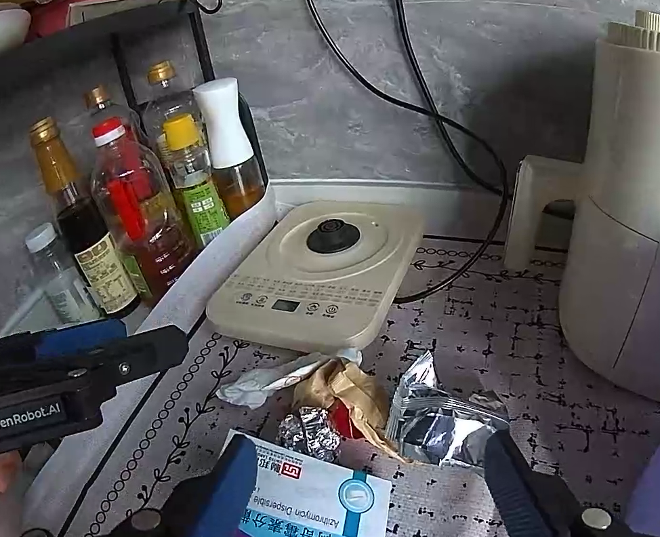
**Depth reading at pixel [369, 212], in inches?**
18.8 inches.

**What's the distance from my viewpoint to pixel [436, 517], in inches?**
8.5 inches.

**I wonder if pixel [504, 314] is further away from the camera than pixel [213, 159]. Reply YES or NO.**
NO.

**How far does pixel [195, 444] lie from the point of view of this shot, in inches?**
11.6 inches.

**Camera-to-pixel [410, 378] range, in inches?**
9.6 inches.

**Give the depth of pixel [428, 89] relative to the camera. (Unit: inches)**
15.9 inches.

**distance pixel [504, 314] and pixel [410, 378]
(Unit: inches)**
5.9 inches.

